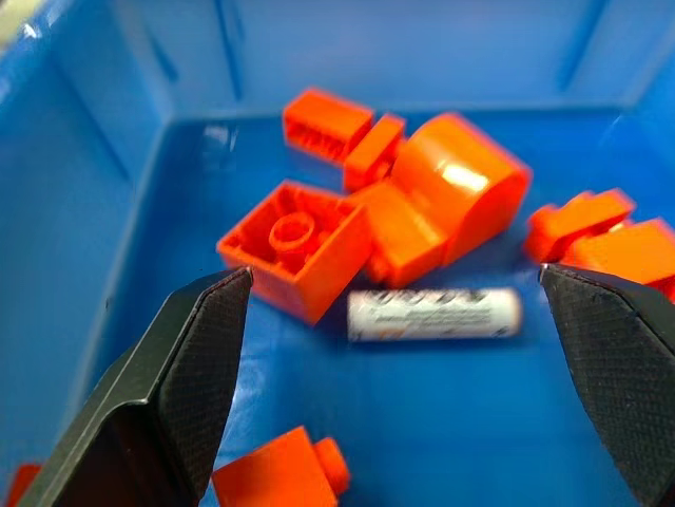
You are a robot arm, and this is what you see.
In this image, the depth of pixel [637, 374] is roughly 7.0 centimetres.
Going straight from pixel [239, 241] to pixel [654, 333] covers 10.7 centimetres.
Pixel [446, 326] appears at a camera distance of 12.8 centimetres.
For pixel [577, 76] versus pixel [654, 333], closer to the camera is pixel [654, 333].
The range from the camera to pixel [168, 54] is 18.1 centimetres.
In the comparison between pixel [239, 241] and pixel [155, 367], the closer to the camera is pixel [155, 367].
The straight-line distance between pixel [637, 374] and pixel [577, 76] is 18.2 centimetres.
